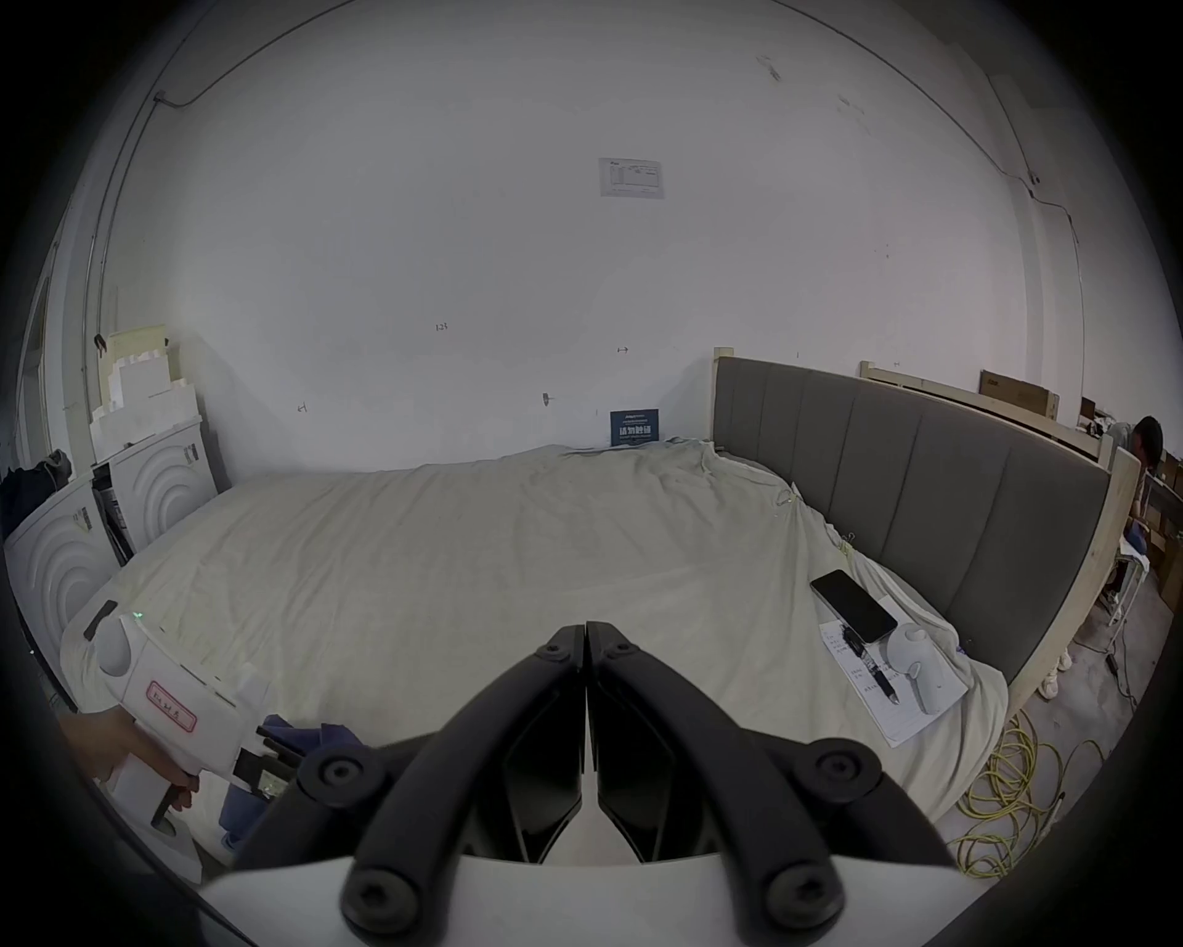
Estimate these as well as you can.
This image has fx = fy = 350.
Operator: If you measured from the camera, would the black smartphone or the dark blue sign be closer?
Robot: The black smartphone.
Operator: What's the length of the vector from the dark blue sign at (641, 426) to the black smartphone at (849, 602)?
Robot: Roughly 95.5cm.
